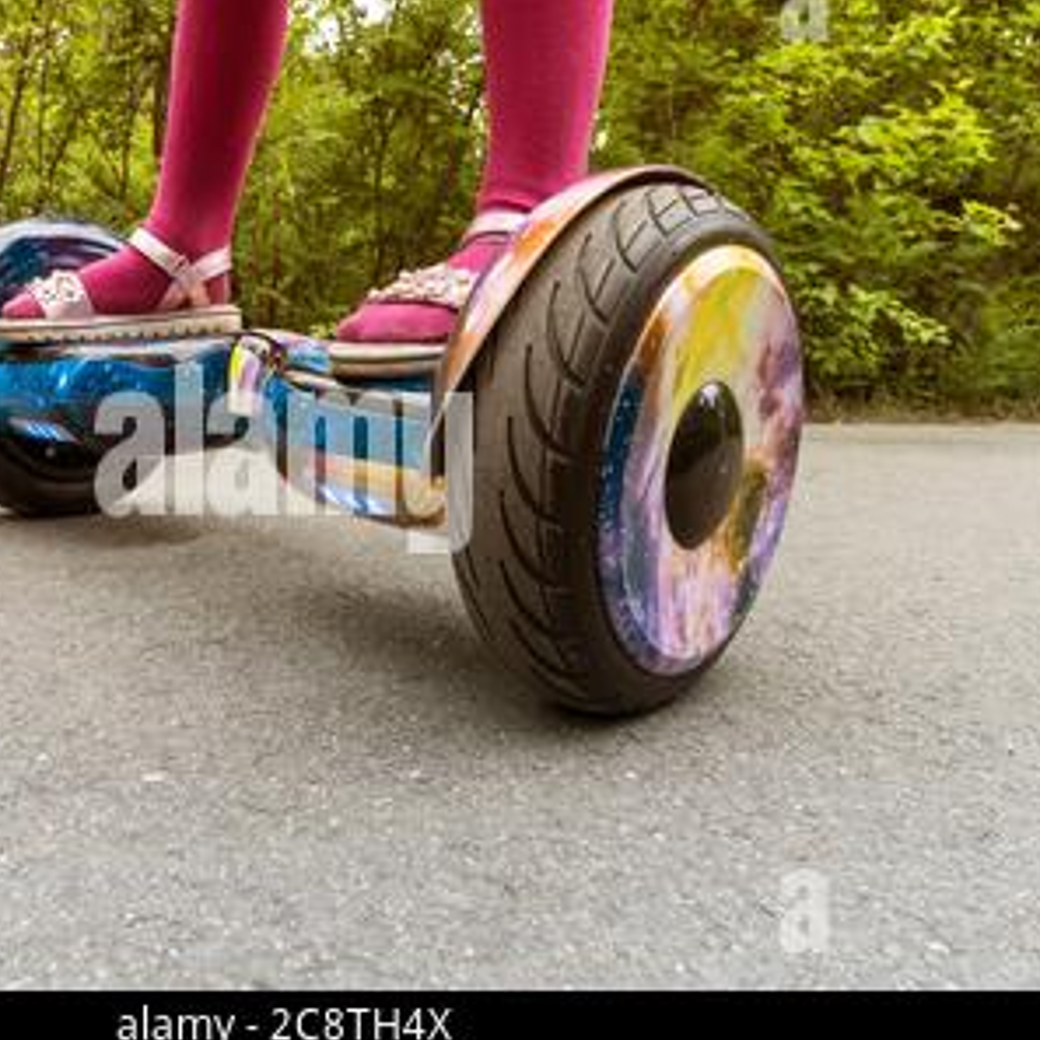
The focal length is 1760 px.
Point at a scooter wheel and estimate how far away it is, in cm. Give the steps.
Location: (632, 449)
Edge pixels: (583, 709), (681, 183)
Size in pixels = √((681 - 583)² + (709 - 183)²) = 535 px
Actual size ≈ 26.0 cm
Depth = focal length × actual size / size in pixels = 1760 × 26.0 / 535 = 85.5 cm
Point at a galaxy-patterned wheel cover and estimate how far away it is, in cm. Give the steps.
Location: (639, 449)
Edge pixels: (660, 674), (740, 246)
Size in pixels = √((740 - 660)² + (674 - 246)²) = 435 px
Actual size ≈ 21.9 cm
Depth = focal length × actual size / size in pixels = 1760 × 21.9 / 435 = 88.6 cm
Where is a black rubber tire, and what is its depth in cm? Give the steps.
Location: (569, 435)
Edge pixels: (534, 681), (625, 190)
Size in pixels = √((625 - 534)² + (681 - 190)²) = 499 px
Actual size ≈ 23.9 cm
Depth = focal length × actual size / size in pixels = 1760 × 23.9 / 499 = 84.3 cm
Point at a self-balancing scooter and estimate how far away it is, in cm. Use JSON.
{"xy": [470, 435], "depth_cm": 87.3}
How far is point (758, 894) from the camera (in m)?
0.714
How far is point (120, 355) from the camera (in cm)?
124.3
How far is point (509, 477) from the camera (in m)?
0.841
